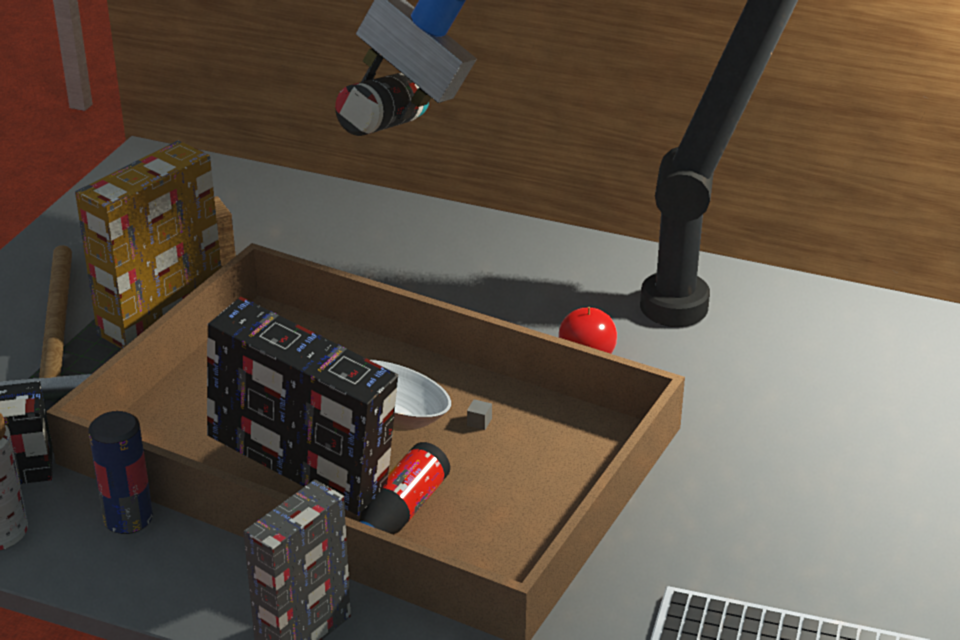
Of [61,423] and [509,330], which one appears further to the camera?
[509,330]

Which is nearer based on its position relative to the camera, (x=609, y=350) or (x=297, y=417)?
(x=297, y=417)

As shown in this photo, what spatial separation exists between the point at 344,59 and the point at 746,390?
0.740 metres

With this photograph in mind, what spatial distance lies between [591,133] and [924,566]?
76.3cm

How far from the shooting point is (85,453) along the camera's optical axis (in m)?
1.876

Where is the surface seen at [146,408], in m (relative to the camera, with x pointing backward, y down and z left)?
(-1.993, 0.105, 0.395)

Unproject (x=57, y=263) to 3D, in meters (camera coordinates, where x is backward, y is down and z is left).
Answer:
(-2.209, -0.074, 0.555)

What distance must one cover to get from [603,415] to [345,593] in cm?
43.8

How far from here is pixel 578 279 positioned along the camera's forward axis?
7.310ft

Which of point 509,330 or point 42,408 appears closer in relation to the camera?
point 42,408

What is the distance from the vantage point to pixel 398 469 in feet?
5.995

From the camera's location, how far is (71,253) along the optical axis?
2247mm

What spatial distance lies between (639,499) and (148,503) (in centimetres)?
53.7

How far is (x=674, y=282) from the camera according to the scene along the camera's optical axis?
6.949 feet

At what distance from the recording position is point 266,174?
8.046ft

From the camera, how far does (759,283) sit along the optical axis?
2.221 m

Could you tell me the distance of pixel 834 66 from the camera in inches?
81.45
